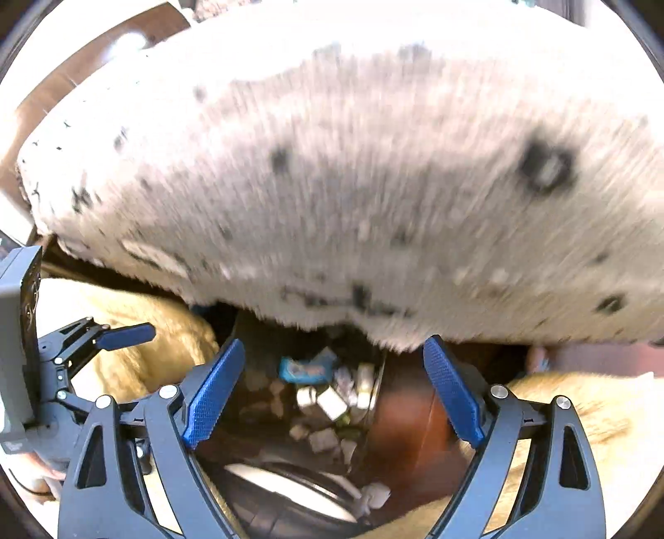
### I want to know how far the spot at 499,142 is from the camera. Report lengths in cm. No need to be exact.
6 centimetres

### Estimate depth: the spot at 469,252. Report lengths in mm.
99 millimetres

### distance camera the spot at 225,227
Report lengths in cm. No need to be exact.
13 centimetres

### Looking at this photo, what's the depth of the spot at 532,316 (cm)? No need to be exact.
13 centimetres

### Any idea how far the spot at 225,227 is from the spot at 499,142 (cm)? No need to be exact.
14 centimetres

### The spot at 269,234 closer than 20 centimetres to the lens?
yes

